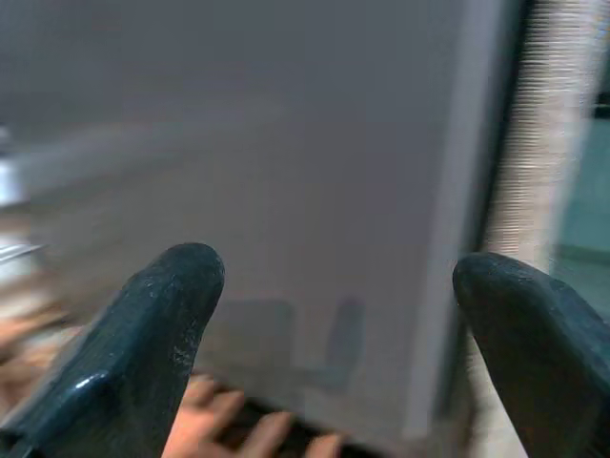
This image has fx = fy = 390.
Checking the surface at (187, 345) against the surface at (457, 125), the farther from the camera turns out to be the surface at (457, 125).
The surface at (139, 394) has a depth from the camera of 6.2 cm.
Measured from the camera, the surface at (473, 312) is 9.3 cm away.
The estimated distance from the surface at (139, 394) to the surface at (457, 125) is 14.2 cm.
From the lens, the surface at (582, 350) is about 6.0 cm away.
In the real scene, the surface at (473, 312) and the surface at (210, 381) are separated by 26.6 cm, point to point.
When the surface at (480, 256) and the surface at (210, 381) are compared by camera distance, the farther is the surface at (210, 381).
